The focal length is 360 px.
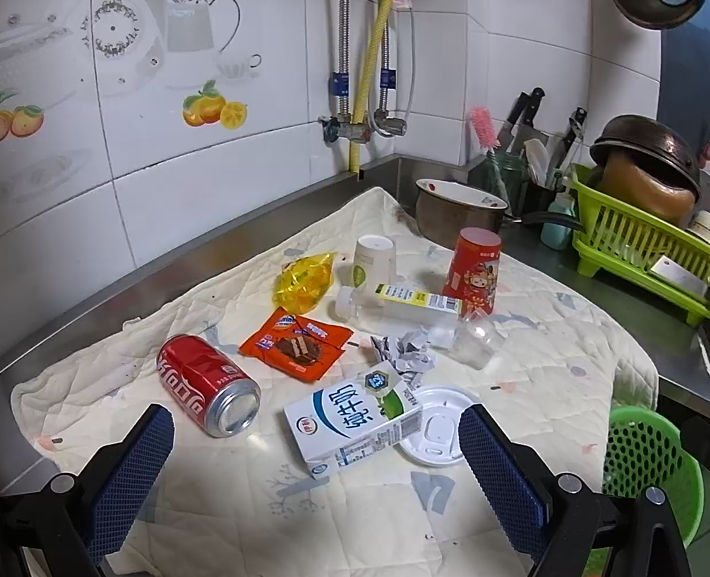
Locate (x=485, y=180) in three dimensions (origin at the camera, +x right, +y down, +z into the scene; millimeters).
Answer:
(309, -253, 772)

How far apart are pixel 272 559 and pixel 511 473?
0.774 ft

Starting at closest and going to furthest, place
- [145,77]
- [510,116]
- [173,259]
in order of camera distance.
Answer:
1. [145,77]
2. [173,259]
3. [510,116]

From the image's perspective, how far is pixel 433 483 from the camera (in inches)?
11.12

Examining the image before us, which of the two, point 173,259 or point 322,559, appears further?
point 173,259

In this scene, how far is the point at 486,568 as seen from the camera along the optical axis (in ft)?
0.687

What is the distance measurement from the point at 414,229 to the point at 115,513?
0.707 meters

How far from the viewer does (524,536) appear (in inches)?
2.50

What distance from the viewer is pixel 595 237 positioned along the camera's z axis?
22.98 inches

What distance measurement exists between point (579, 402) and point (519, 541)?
38.0 centimetres

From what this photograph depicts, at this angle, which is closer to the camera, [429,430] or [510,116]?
[429,430]

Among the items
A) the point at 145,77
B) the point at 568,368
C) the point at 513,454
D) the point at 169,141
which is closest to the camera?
the point at 513,454

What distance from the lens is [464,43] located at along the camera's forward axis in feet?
1.953

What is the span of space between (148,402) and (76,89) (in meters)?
0.332

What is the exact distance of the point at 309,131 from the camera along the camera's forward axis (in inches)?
21.17

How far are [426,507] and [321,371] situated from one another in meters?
0.179

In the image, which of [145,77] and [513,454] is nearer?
[513,454]

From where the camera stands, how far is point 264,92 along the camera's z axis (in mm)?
426

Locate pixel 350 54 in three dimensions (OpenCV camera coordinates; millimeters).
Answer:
(4, -418, 539)

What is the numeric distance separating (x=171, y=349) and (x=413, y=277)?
0.378 m

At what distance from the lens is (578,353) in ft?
1.405

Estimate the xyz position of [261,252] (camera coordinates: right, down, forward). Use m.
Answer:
(-0.132, -0.053, 0.495)

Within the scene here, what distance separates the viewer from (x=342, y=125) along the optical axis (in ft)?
1.825
